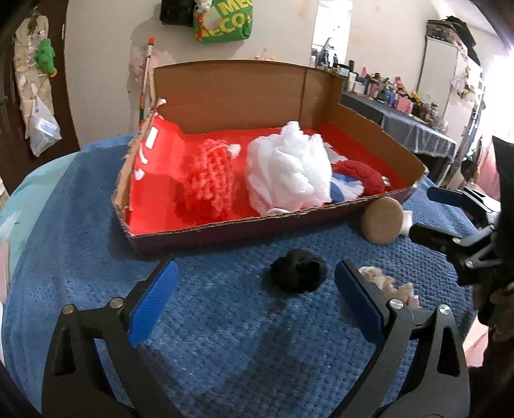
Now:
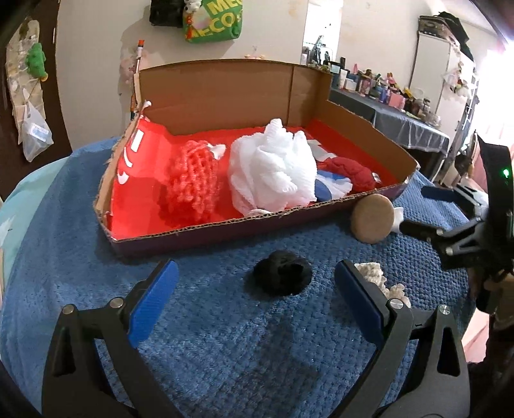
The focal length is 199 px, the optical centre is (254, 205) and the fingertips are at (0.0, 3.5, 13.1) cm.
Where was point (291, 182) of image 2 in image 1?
[308, 183]
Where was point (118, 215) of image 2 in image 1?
[135, 210]
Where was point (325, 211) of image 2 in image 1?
[340, 212]
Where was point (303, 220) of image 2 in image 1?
[319, 220]
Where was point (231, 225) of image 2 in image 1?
[251, 223]
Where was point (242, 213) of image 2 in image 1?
[259, 212]
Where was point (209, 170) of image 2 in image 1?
[228, 169]
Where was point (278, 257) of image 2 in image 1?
[296, 255]
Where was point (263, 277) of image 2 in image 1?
[280, 275]
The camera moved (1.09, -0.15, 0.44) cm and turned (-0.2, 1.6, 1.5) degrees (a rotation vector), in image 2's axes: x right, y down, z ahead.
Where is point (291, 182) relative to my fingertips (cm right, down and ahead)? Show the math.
In image 1: (308, 183)
Lens distortion: too large to triangulate
Depth by eye ≈ 17.3 cm
Right of the camera = (x − centre x) × depth / focal length = (291 − 254) × 17.3 / 199 = 3.2 cm
Down from the camera = (y − centre y) × depth / focal length = (182 − 205) × 17.3 / 199 = -2.0 cm
Offset = (right, down, depth) − fingertips = (3.2, -2.0, 17.3) − (0.0, 3.5, 13.1) = (3.2, -5.5, 4.2) cm
Between the fingers? no
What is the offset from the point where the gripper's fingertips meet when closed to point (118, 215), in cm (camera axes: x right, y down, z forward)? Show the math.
In image 1: (135, 210)
Lens distortion: too large to triangulate
Depth by eye ≈ 14.0 cm
Right of the camera ≈ -11.7 cm
Down from the camera ≈ 0.8 cm
Offset = (right, down, depth) − fingertips = (-11.7, 0.8, 14.0) − (0.0, 3.5, 13.1) = (-11.7, -2.7, 0.9) cm
Between the fingers? no
